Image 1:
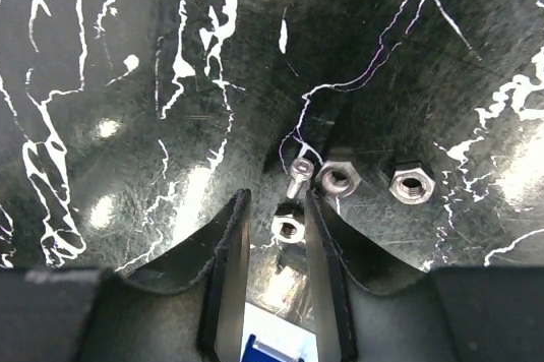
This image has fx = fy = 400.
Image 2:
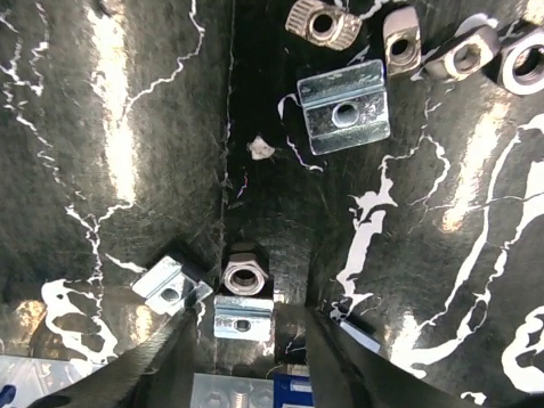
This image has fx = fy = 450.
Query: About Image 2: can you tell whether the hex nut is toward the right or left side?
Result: Right
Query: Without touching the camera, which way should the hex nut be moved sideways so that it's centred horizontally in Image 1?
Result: Left
